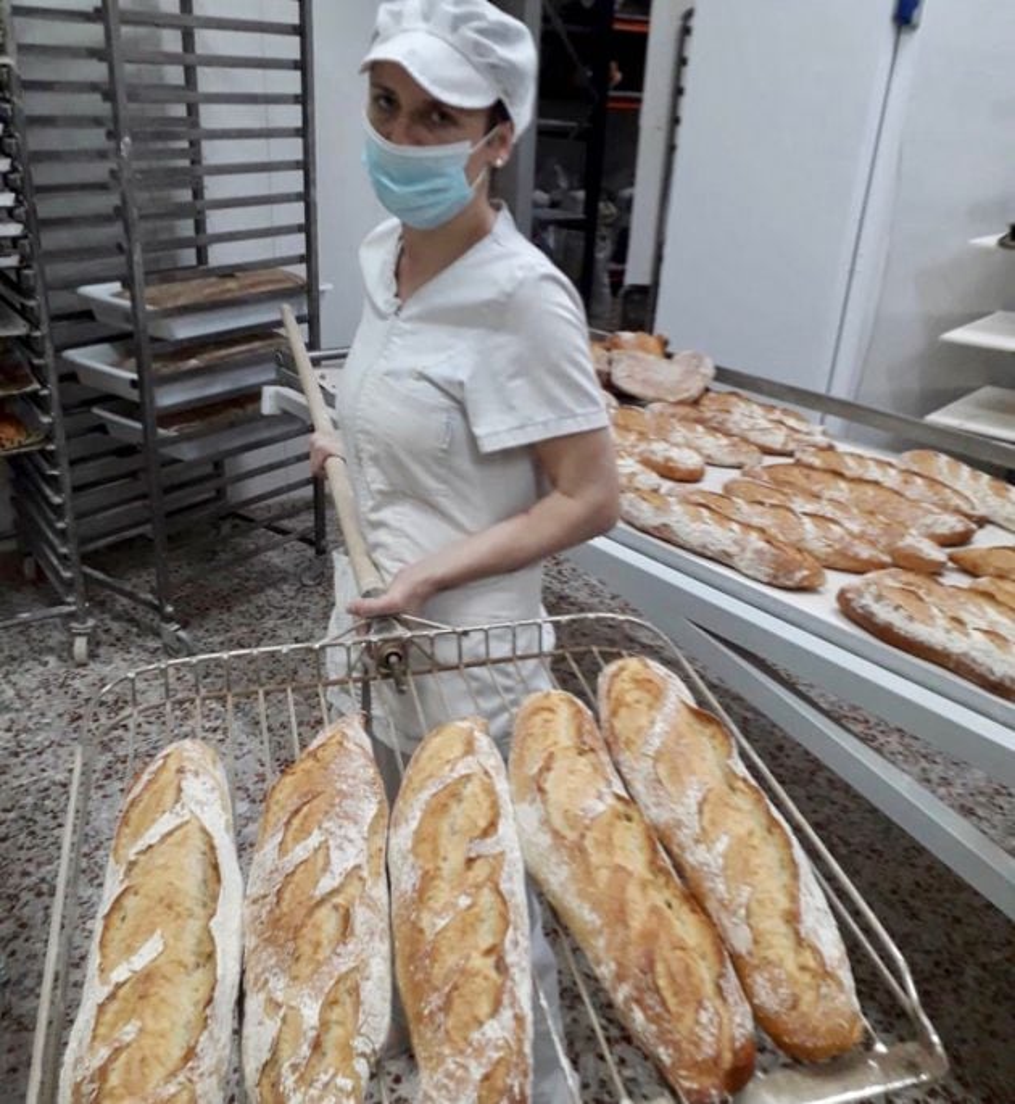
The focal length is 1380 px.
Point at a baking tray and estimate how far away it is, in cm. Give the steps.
Pixel: (194, 313)
Endpoints: (94, 313), (329, 287)
Size in the image = sqrt((329 - 94)**2 + (313 - 287)**2) = 236 px
True size ~ 47.2 cm
Distance = focal length * true size / size in the image = 1380 * 47.2 / 236 = 276.0 cm
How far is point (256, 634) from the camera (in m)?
2.954
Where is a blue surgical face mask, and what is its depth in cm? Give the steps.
Pixel: (421, 178)
Endpoints: (363, 161), (474, 192)
Size in the image = sqrt((474 - 363)**2 + (192 - 161)**2) = 115 px
True size ~ 12.5 cm
Distance = focal length * true size / size in the image = 1380 * 12.5 / 115 = 150.0 cm
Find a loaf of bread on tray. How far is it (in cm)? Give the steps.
Pixel: (625, 903)
Endpoints: (522, 706), (725, 1093)
Size in the image = sqrt((725 - 522)**2 + (1093 - 706)**2) = 437 px
True size ~ 38.1 cm
Distance = focal length * true size / size in the image = 1380 * 38.1 / 437 = 120.3 cm
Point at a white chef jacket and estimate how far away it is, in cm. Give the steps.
Pixel: (459, 424)
Endpoints: (411, 743), (498, 211)
Size in the image = sqrt((498 - 411)**2 + (743 - 211)**2) = 539 px
True size ~ 59.8 cm
Distance = focal length * true size / size in the image = 1380 * 59.8 / 539 = 153.1 cm
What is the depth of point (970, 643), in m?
1.623
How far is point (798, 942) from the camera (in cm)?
118.1
